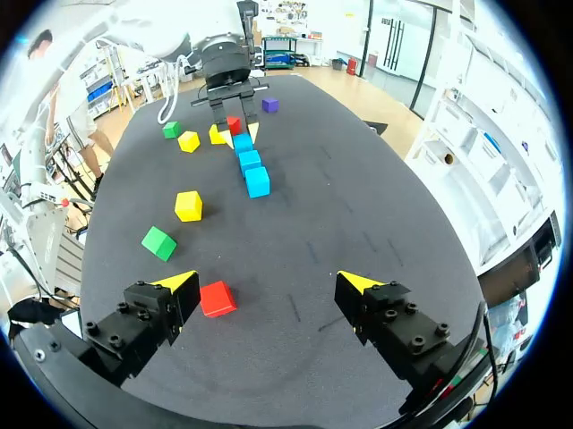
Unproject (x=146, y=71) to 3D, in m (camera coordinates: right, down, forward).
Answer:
(-1.537, -1.650, 1.418)

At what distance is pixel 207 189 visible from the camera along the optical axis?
0.286 m

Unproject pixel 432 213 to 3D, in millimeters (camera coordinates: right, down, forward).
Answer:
(300, 10, 265)

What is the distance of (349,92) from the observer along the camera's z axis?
2.582 metres

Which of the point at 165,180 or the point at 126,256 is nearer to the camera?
the point at 126,256

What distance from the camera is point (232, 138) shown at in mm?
313

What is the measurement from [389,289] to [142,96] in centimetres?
452.1

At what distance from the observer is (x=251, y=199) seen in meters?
0.275

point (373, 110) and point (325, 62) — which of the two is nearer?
point (373, 110)

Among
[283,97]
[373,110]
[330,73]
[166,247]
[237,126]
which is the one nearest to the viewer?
[166,247]

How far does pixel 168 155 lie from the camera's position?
0.338 meters

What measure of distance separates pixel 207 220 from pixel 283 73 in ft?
12.692

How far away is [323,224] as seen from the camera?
0.252 meters

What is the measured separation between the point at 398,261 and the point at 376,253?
0.040 metres

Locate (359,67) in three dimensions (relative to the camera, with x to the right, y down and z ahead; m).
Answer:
(2.072, -3.427, 3.309)

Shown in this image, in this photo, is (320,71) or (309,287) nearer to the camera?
(309,287)

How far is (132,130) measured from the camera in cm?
42.2

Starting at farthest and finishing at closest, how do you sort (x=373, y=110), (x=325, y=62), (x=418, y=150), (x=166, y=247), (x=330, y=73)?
(x=325, y=62), (x=330, y=73), (x=373, y=110), (x=418, y=150), (x=166, y=247)

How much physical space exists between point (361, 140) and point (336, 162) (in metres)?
0.115

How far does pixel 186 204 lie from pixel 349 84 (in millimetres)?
3906

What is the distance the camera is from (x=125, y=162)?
1.104ft

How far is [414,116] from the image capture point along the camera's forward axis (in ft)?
7.791

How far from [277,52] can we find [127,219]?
4.452 metres
